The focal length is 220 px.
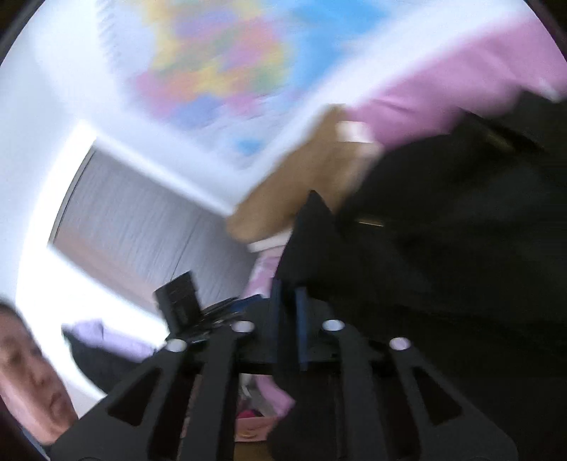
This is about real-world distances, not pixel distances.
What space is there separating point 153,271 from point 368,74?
64.08 inches

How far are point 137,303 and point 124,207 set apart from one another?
0.701 m

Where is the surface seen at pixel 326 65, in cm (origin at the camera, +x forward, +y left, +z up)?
(29.5, -7.5, 29.7)

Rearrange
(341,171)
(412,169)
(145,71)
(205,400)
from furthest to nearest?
(145,71) → (341,171) → (412,169) → (205,400)

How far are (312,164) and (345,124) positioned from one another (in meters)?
0.125

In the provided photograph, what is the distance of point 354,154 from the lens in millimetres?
323

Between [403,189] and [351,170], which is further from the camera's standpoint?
[351,170]

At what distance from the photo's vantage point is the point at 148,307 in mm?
1341

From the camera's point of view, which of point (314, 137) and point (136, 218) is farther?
point (136, 218)

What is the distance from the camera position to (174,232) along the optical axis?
4.692 ft

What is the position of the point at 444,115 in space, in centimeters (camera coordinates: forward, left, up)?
(24.0, -25.7, 19.0)

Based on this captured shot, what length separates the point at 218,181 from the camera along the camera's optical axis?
1096 mm

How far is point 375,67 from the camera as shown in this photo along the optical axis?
25.9cm

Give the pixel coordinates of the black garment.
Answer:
(442,248)

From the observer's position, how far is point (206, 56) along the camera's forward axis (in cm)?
33.8

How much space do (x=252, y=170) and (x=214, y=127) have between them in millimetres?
244

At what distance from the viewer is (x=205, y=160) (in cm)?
89.2

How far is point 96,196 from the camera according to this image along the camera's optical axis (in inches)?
45.21
